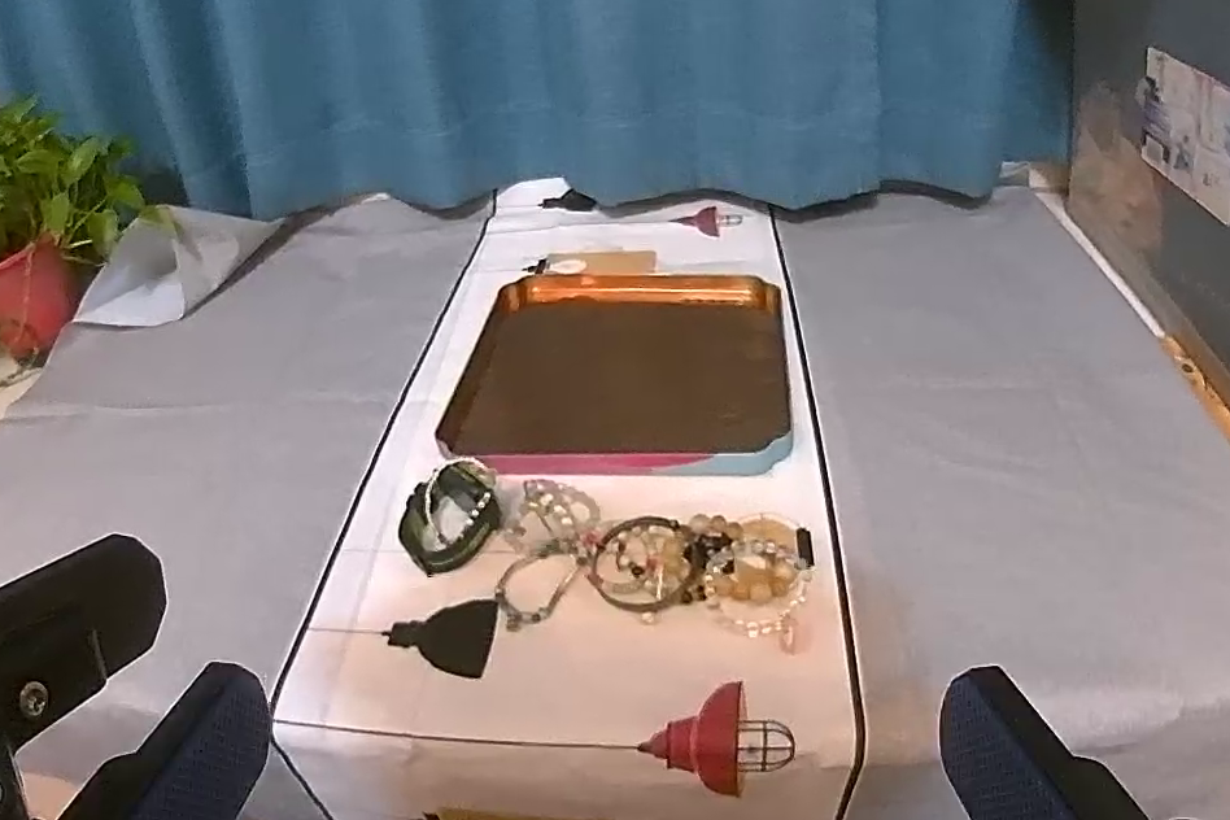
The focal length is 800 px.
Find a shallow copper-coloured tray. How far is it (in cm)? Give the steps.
Position in the image: (587, 373)
Opposite edges: (462, 375), (786, 372)
Apparent size = √((786 − 462)² + (375 − 372)²) = 324 px
Physical size ≈ 25.9 cm
Distance = focal length × physical size ÷ apparent size = 800 × 25.9 ÷ 324 = 64.0 cm
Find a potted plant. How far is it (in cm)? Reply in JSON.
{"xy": [3, 203], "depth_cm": 66.7}
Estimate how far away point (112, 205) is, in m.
0.735
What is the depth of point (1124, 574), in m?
0.415
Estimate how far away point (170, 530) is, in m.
0.541
